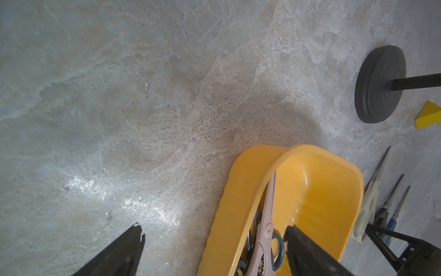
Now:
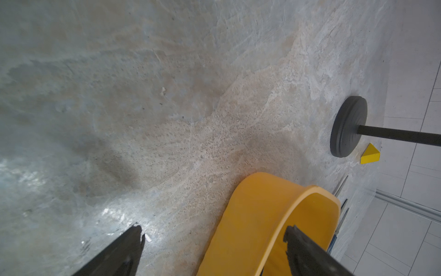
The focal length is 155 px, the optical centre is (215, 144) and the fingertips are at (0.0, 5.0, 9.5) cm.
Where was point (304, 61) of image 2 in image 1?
[293, 25]
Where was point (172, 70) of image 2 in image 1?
[151, 67]
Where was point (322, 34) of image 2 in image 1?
out of view
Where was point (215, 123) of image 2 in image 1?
[201, 106]
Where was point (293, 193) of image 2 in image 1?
[278, 154]
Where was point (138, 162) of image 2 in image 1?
[137, 148]
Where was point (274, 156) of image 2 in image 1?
[277, 131]
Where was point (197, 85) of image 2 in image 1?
[176, 75]
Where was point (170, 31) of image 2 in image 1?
[143, 36]
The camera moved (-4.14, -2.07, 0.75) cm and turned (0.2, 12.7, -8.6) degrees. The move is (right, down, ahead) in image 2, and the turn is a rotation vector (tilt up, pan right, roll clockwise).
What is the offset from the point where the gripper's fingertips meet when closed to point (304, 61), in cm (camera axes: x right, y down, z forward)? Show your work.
Match in image 1: (293, 25)
Lens distortion: small
Without the rotation = (293, 25) rotated by (-0.2, -12.7, 8.6) degrees = (268, 46)
Disparity in x = 268 - 304 = -36 px
Pixels from centre = 268 - 215 = 53 px
Depth = (focal length * move right - pixels from centre * move ahead) / disparity = (155 * (-4.14) - 53 * 0.75) / (-36) = (-641.7 - 39.75) / (-36) = -681.45 / (-36) = 18.9 cm
Right of the camera ~ 10.9 cm
Down from the camera ~ -9.4 cm
Offset = (right, down, depth) - fingertips = (10.9, -9.4, 18.9) - (0.0, 5.0, 9.5) = (10.9, -14.4, 9.4) cm
Would the fingertips close on that exact spot? no
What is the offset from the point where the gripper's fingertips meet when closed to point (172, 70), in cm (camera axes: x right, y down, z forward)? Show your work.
Match in image 1: (151, 67)
Lens distortion: small
Without the rotation = (151, 67) rotated by (-0.2, -12.7, 8.6) degrees = (121, 46)
Disparity in x = 121 - 172 = -51 px
Pixels from centre = 121 - 215 = -94 px
Depth = (focal length * move right - pixels from centre * move ahead) / disparity = (155 * (-4.14) - (-94) * 0.75) / (-51) = (-641.7 - (-70.5)) / (-51) = -571.2 / (-51) = 11.2 cm
Right of the camera ~ -3.1 cm
Down from the camera ~ -5.0 cm
Offset = (right, down, depth) - fingertips = (-3.1, -5.0, 11.2) - (0.0, 5.0, 9.5) = (-3.1, -10.0, 1.7) cm
Would the fingertips close on that exact spot? no
